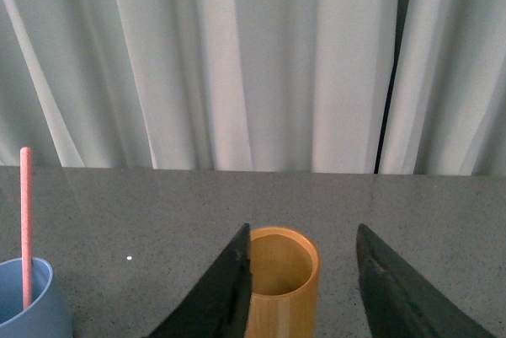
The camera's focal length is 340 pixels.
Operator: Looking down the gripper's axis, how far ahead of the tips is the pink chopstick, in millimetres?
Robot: 188
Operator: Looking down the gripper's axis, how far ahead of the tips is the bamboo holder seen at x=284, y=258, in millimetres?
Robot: 157
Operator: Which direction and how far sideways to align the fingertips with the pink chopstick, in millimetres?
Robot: left by 232
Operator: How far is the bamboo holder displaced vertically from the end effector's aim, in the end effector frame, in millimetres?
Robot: down by 178
